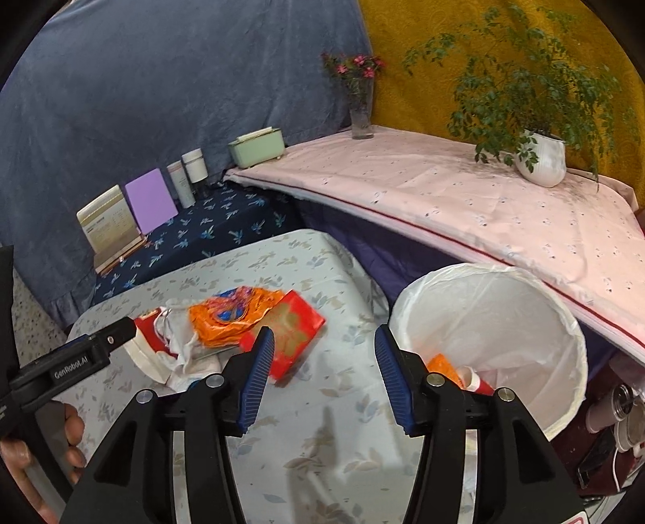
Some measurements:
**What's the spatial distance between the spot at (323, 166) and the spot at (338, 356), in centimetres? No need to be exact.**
59 centimetres

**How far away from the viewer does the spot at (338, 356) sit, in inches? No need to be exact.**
10 inches

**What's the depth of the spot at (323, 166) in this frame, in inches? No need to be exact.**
27 inches

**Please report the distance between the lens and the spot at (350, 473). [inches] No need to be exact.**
6 inches

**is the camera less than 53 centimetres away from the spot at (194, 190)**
No

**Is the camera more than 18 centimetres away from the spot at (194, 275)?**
Yes

